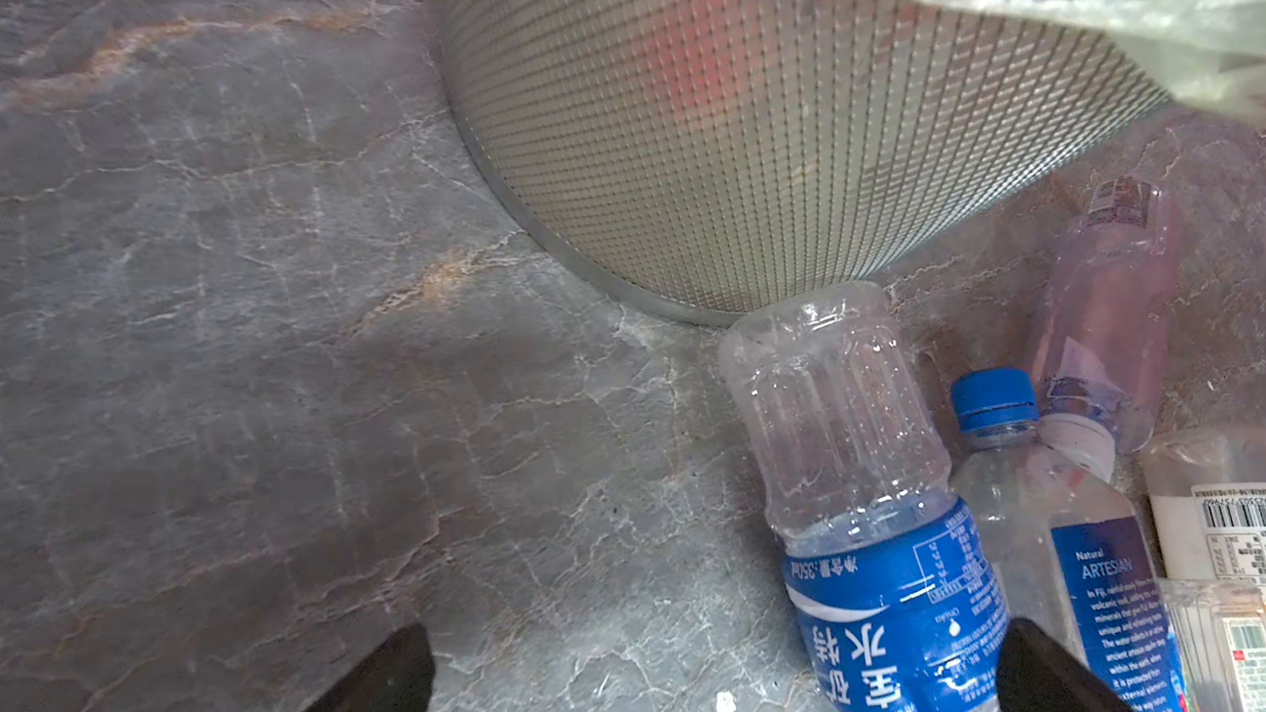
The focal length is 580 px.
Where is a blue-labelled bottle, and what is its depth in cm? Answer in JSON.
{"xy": [887, 574], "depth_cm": 16.3}
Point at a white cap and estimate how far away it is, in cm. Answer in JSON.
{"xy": [1074, 435], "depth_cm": 24.3}
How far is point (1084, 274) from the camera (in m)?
0.288
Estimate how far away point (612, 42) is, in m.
0.123
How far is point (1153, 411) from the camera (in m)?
0.253
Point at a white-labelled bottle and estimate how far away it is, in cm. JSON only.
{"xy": [1223, 482], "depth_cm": 26.6}
